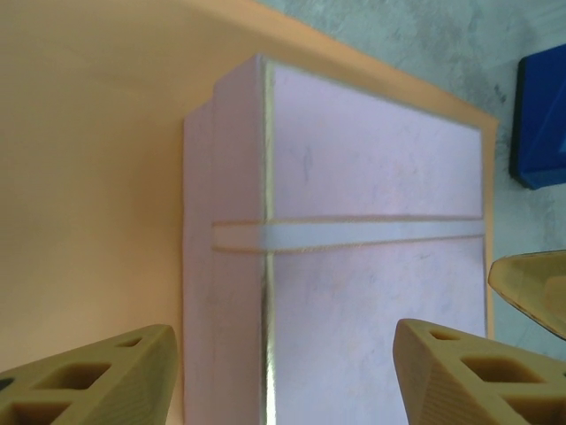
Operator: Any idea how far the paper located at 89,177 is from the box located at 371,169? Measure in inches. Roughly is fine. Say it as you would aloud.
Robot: Four inches
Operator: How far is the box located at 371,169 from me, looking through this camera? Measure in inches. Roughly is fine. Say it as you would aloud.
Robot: Five inches
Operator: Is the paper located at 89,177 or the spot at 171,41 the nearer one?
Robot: The paper located at 89,177
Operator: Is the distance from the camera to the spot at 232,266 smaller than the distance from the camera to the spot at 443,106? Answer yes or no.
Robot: Yes
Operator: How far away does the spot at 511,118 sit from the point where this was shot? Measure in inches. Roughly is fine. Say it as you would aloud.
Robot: Sixteen inches
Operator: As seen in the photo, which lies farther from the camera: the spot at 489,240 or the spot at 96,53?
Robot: The spot at 489,240
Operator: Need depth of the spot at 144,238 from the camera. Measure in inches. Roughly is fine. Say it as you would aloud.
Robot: Six inches
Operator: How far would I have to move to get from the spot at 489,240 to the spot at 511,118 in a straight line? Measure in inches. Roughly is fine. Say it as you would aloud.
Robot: Six inches
